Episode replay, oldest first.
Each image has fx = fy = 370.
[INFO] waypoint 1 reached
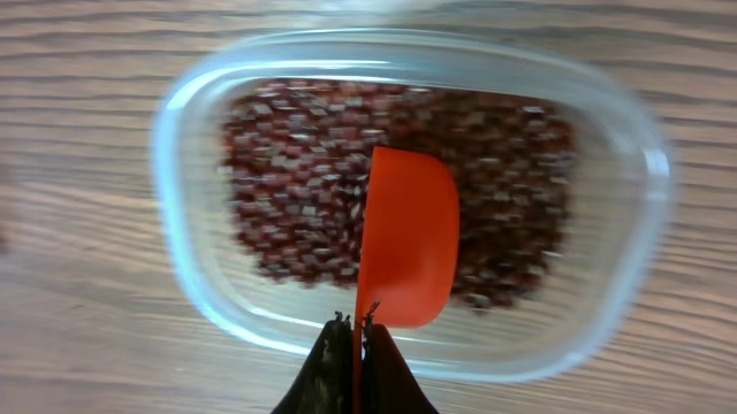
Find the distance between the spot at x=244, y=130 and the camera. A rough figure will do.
~0.15 m
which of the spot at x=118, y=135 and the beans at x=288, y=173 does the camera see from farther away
The spot at x=118, y=135
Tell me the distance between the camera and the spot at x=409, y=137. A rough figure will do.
~0.14 m
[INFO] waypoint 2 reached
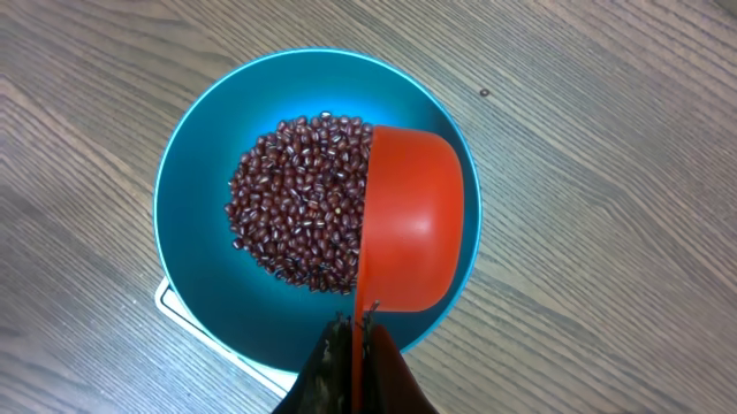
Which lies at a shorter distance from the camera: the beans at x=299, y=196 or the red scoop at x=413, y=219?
The red scoop
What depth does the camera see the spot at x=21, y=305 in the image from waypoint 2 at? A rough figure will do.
~0.30 m
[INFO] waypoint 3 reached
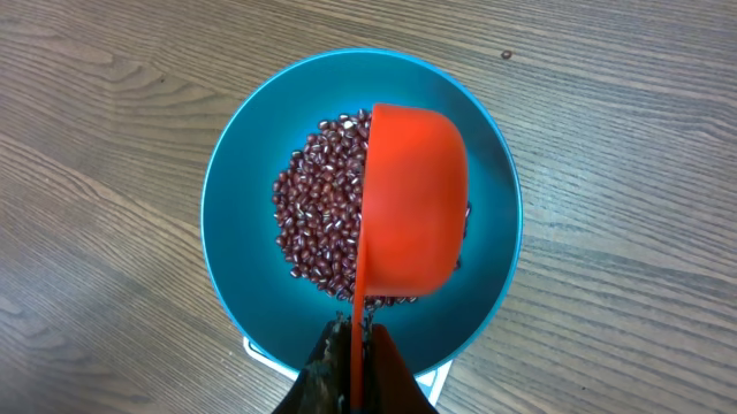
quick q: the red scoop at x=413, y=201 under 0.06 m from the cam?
No
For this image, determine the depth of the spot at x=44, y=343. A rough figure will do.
~0.38 m
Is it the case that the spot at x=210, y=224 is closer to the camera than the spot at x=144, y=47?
Yes
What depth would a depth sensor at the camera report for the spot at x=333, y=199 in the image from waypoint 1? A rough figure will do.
~0.15 m
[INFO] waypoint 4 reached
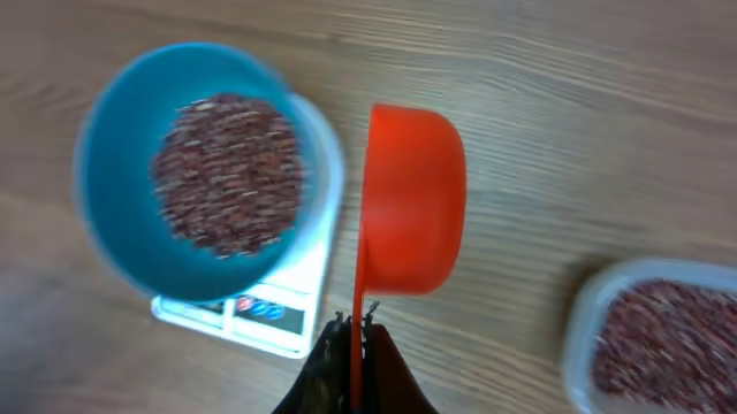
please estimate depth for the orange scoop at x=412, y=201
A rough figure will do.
~0.10 m
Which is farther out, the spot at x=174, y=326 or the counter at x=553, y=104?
The spot at x=174, y=326
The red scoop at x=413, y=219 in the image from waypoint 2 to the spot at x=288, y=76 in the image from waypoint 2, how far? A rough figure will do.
~0.14 m
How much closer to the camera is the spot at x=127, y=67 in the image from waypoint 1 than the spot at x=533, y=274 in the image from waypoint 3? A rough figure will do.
0.07 m
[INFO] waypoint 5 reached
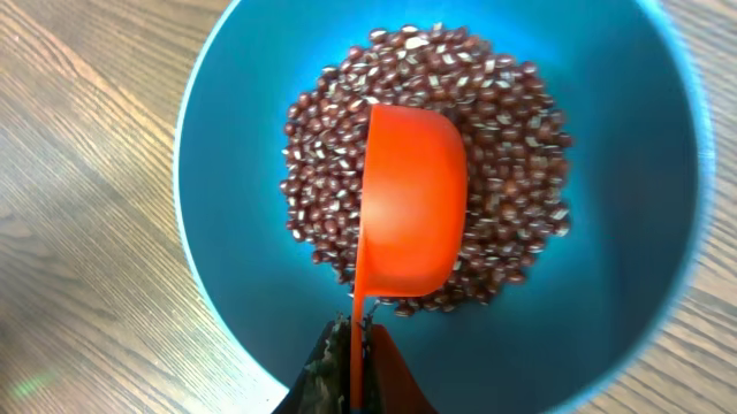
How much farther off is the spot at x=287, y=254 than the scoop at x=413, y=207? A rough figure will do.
~0.08 m
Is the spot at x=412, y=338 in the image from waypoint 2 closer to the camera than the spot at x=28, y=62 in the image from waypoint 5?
Yes
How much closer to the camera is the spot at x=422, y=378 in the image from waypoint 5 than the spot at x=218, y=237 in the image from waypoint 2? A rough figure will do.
0.09 m
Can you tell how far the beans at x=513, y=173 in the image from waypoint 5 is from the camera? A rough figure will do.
~0.15 m
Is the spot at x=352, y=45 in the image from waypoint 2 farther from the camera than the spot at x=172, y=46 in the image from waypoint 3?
No
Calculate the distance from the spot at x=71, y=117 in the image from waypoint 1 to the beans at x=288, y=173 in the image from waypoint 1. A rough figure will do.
~0.14 m
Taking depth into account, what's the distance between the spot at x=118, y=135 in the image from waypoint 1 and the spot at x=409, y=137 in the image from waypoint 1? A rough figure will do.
~0.16 m
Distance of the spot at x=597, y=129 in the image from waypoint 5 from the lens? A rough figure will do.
~0.13 m
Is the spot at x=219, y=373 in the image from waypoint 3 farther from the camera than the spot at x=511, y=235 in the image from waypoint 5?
Yes
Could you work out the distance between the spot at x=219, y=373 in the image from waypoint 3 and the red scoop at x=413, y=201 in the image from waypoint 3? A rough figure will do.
~0.30 m
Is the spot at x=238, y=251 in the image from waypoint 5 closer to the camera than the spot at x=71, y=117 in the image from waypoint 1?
Yes
